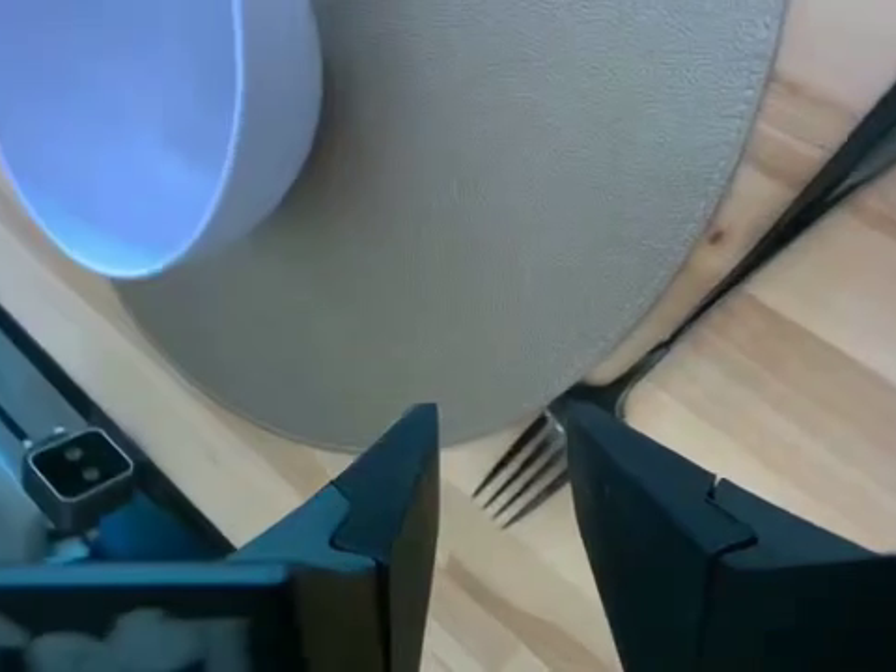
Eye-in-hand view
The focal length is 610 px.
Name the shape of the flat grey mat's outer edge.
The mat has a curved, rounded edge, like a circle.
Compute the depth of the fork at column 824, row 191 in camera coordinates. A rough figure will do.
170mm
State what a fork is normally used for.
A fork is normally used for picking up and eating food.
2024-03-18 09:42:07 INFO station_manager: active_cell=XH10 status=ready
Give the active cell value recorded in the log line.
XH10
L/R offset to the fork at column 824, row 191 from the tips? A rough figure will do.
right by 93mm
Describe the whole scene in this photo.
A grey round mat lies on a light wooden surface, with a pale bluish-white container on it and a dark fork beside it. Two dark gripper fingers reach in from the bottom edge. A small dark square device is visible at the lower left.
